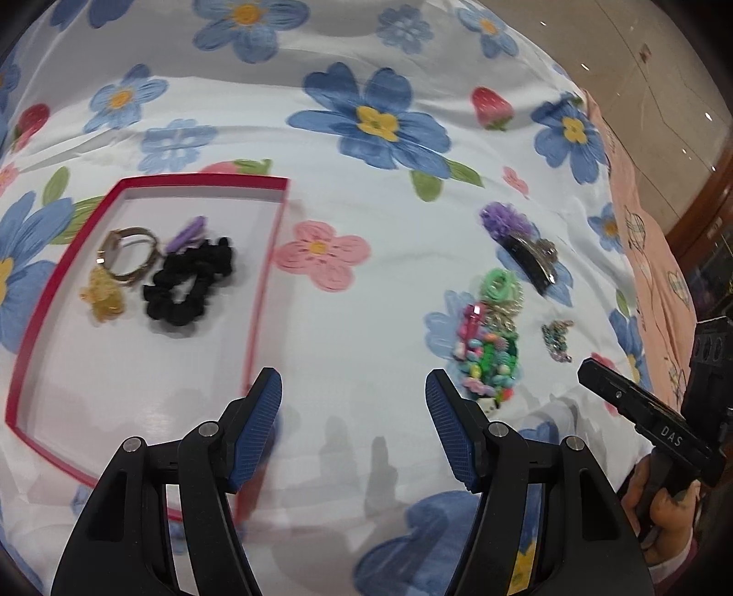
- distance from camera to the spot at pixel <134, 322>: 17 centimeters.
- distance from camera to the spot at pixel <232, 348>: 18 centimeters.
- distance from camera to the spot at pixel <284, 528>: 12 centimeters.
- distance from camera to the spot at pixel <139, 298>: 18 centimeters.
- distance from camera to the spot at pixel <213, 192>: 25 centimeters.
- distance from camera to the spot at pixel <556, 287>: 32 centimeters.
